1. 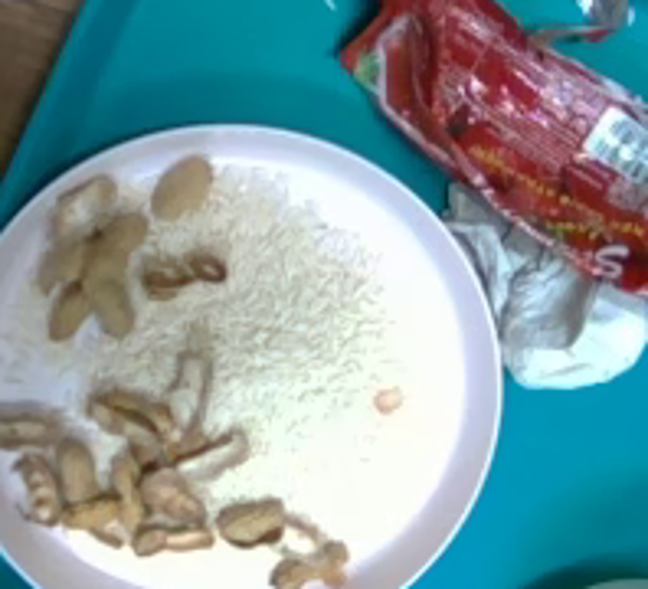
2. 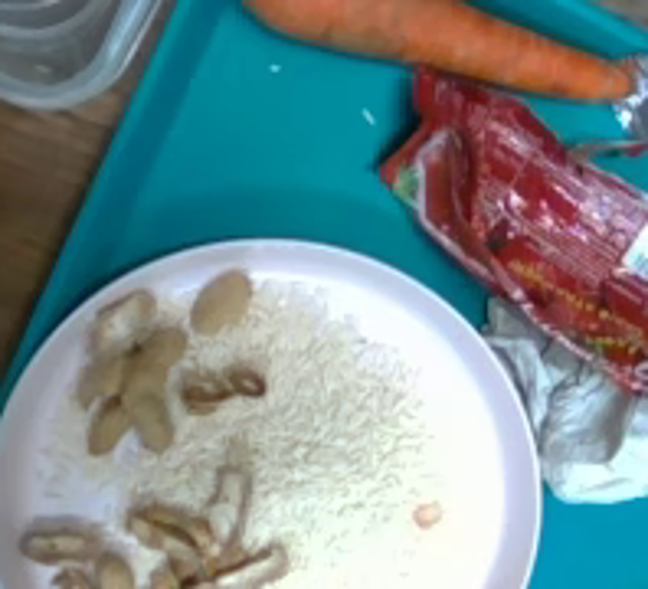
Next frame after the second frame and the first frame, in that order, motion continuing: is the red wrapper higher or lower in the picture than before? higher
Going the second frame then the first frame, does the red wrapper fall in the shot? no
